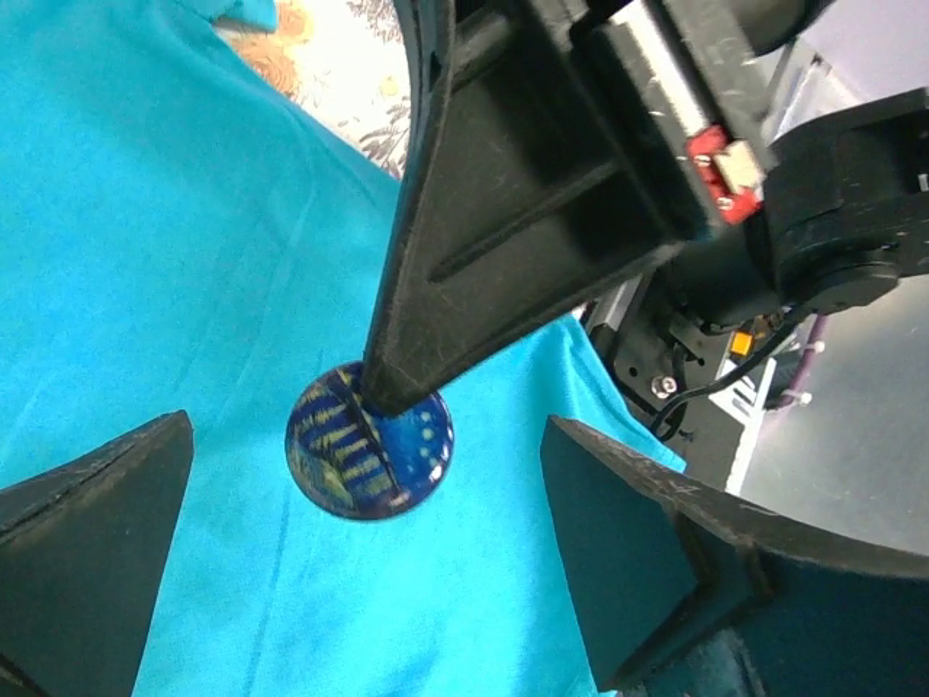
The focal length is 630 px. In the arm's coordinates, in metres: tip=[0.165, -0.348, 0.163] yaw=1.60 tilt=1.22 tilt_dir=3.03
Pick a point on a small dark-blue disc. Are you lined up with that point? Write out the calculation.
Small dark-blue disc: pixel (365, 458)
Spot straight below the gripper: (352, 440)
Gap right in the image: about 0.004 m
Gap up in the image: about -0.004 m
Image right, in the arm's axes = (cos(yaw), sin(yaw)) = (cos(1.60), sin(1.60)) = (-0.029, 1.000)
Image up, in the arm's axes = (-sin(yaw), cos(yaw)) = (-1.000, -0.029)
Move = gap right * image right + gap up * image up = 0.004 * (-0.029, 1.000) + (-0.004) * (-1.000, -0.029) = (0.004, 0.004) m
Goal = tip + move = (0.165, -0.348) + (0.004, 0.004) = (0.169, -0.344) m
Length of the move = sqrt(0.004^2 + 0.004^2) = 0.006 m
Lined up (within 0.02 m)? 0.006 < 0.02, so yes
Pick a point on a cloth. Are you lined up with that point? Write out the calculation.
Cloth: pixel (74, 228)
Spot straight below the gripper: (352, 440)
Gap right in the image: about -0.090 m
Gap up in the image: about 0.116 m
Image right, in the arm's axes = (cos(yaw), sin(yaw)) = (cos(1.60), sin(1.60)) = (-0.029, 1.000)
Image up, in the arm's axes = (-sin(yaw), cos(yaw)) = (-1.000, -0.029)
Move = gap right * image right + gap up * image up = -0.090 * (-0.029, 1.000) + 0.116 * (-1.000, -0.029) = (-0.113, -0.093) m
Goal = tip + move = (0.165, -0.348) + (-0.113, -0.093) = (0.052, -0.441) m
Length of the move = sqrt((-0.113)^2 + (-0.093)^2) = 0.146 m
Lined up (within 0.02 m)? 0.146 >= 0.02, so no
